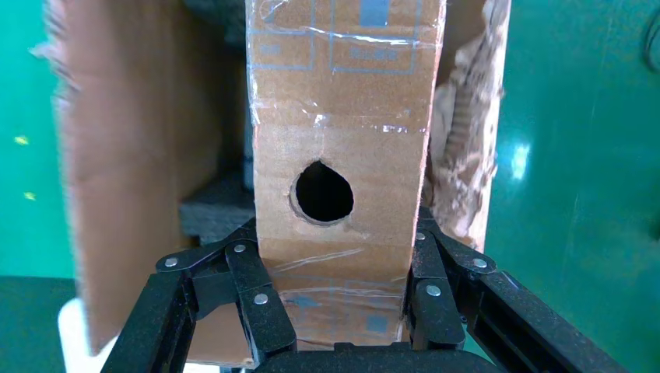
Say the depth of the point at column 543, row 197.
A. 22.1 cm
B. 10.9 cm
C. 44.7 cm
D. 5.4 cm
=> C
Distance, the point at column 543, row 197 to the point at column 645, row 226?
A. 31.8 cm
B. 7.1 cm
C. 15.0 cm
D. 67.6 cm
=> C
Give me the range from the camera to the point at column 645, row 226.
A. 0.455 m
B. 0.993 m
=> A
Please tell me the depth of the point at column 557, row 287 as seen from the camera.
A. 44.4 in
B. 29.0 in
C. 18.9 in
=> C
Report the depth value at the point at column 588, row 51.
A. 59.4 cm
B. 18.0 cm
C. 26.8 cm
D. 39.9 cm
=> D
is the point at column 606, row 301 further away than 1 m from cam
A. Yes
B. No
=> B
